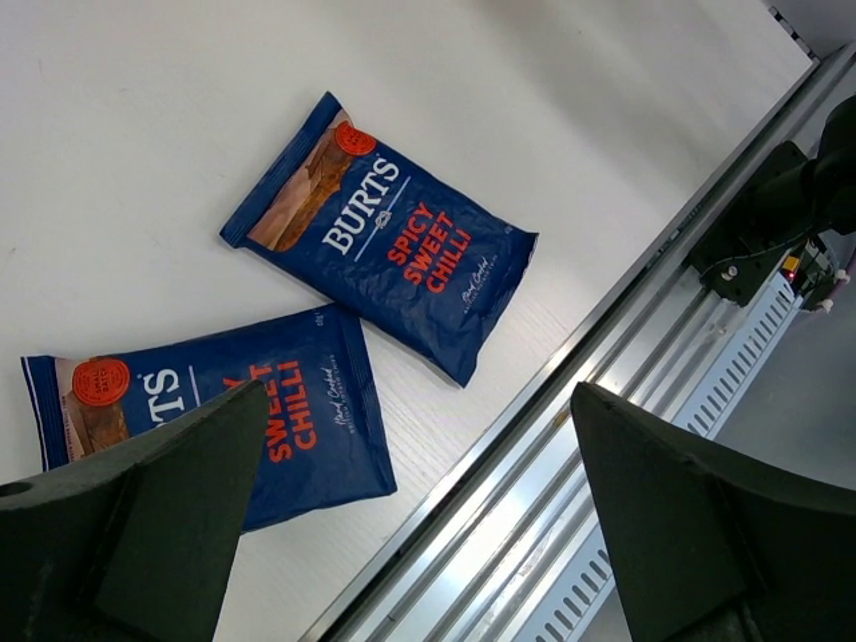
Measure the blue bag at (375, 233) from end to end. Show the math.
Physical size: about 19.5 cm
Edge pixels: (273, 164), (498, 318)
Size in pixels = sqrt((498 - 273)^2 + (318 - 164)^2) = 273 px
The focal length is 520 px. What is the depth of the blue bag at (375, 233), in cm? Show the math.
Distance = focal length * physical size / size in pixels = 520 * 19.5 / 273 = 37.1 cm
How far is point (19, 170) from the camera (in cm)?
32.8
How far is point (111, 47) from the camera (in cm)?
36.1
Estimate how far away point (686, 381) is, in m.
0.442
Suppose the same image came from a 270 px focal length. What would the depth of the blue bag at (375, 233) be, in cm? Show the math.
Distance = focal length * physical size / size in pixels = 270 * 19.5 / 273 = 19.3 cm
